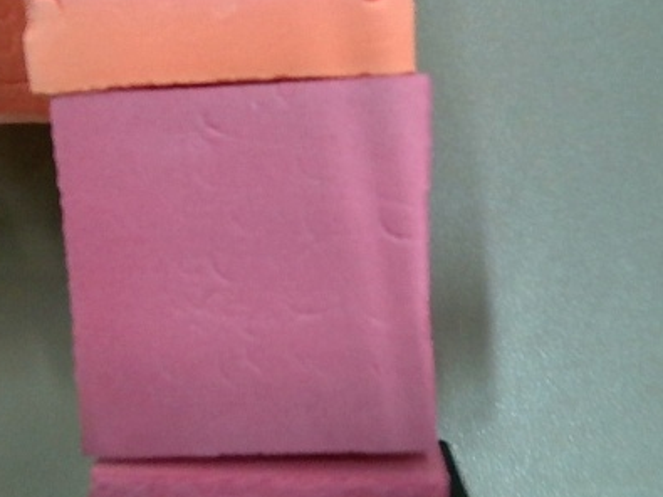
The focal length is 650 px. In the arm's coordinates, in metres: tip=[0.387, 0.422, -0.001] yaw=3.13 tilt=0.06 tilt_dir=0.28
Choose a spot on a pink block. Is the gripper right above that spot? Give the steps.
Pink block: pixel (247, 222)
Spot straight below the gripper: (288, 465)
Offset right in the picture ≈ 0.001 m
Offset up in the picture ≈ 0.068 m
Picture right, in the arm's axes = (cos(yaw), sin(yaw)) = (cos(3.13), sin(3.13)) = (-1.000, 0.012)
Picture up, in the arm's axes = (-sin(yaw), cos(yaw)) = (-0.012, -1.000)
Move = offset right * picture right + offset up * picture up = 0.001 * (-1.000, 0.012) + 0.068 * (-0.012, -1.000) = (-0.002, -0.068) m
Goal = tip + move = (0.387, 0.422) + (-0.002, -0.068) = (0.385, 0.354) m
Length of the move = sqrt((-0.002)^2 + (-0.068)^2) = 0.068 m
Lined up (within 0.02 m)? 0.068 >= 0.02, so no
